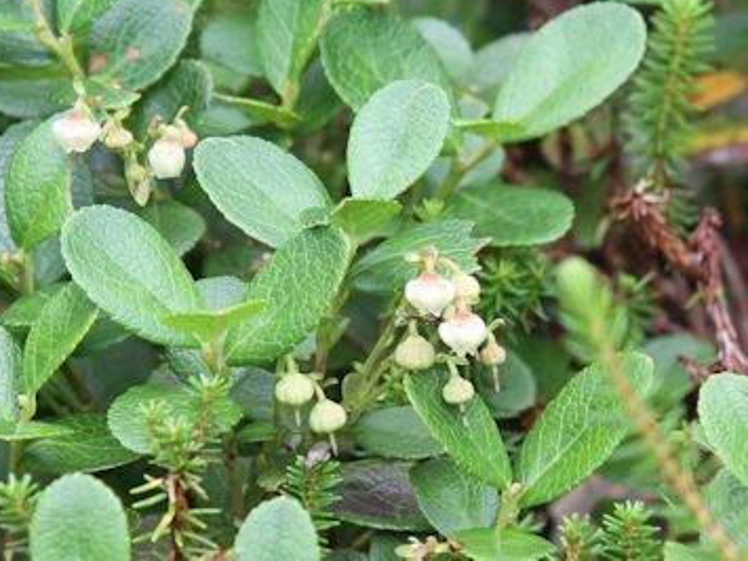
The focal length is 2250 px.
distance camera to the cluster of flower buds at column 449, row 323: 9in.
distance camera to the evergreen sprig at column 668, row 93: 11in.
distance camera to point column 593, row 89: 10in.
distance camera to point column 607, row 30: 10in.
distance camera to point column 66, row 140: 9in.
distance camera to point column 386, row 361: 9in.
